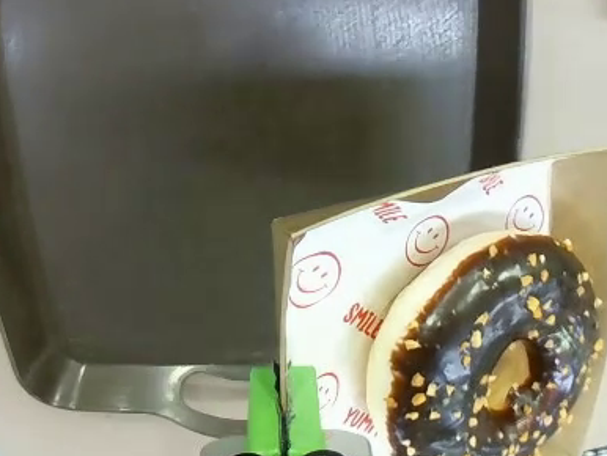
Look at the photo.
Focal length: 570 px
In the real scene, the chocolate donut at pixel (x=441, y=362) and the cardboard box at pixel (x=598, y=189) are separated by 82 millimetres, point to point.
In the real scene, pixel (x=434, y=220) and pixel (x=241, y=389) are separated by 225 millimetres, point to point.
In the real scene, pixel (x=378, y=24) and pixel (x=46, y=181) are separated by 194 millimetres, point to point.
In the real scene, pixel (x=118, y=297) and pixel (x=312, y=453) are separated by 238 millimetres, point to point.
